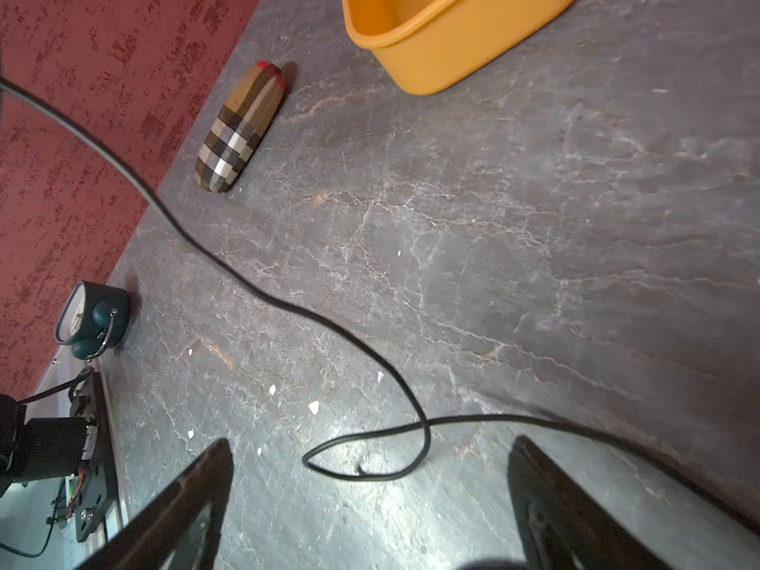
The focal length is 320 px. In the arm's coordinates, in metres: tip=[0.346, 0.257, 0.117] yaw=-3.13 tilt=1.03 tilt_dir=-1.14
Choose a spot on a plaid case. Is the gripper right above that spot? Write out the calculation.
Plaid case: pixel (248, 109)
Where the gripper would land: (468, 447)
Error right in the picture ≈ -0.191 m
Error up in the picture ≈ 0.322 m
Picture right, in the arm's axes = (cos(yaw), sin(yaw)) = (cos(-3.13), sin(-3.13)) = (-1.000, -0.012)
Picture up, in the arm's axes = (-sin(yaw), cos(yaw)) = (0.012, -1.000)
Move = error right × picture right + error up × picture up = -0.191 × (-1.000, -0.012) + 0.322 × (0.012, -1.000) = (0.195, -0.320) m
Goal = tip + move = (0.346, 0.257) + (0.195, -0.320) = (0.541, -0.063) m
Distance to move = √(0.195² + (-0.320)²) = 0.375 m
Lined up (within 0.02 m)? 0.375 ≥ 0.02, so no
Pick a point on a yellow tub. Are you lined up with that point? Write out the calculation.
Yellow tub: pixel (432, 40)
Where the gripper would land: (468, 447)
Error right in the picture ≈ 0.028 m, after correcting for the viewing angle (in raw pixels, the point is left of the landing spot)
Error up in the picture ≈ 0.214 m
Picture right, in the arm's axes = (cos(yaw), sin(yaw)) = (cos(-3.13), sin(-3.13)) = (-1.000, -0.012)
Picture up, in the arm's axes = (-sin(yaw), cos(yaw)) = (0.012, -1.000)
Move = error right × picture right + error up × picture up = 0.028 × (-1.000, -0.012) + 0.214 × (0.012, -1.000) = (-0.025, -0.214) m
Goal = tip + move = (0.346, 0.257) + (-0.025, -0.214) = (0.321, 0.043) m
Distance to move = √((-0.025)² + (-0.214)²) = 0.215 m
Lined up (within 0.02 m)? 0.215 ≥ 0.02, so no
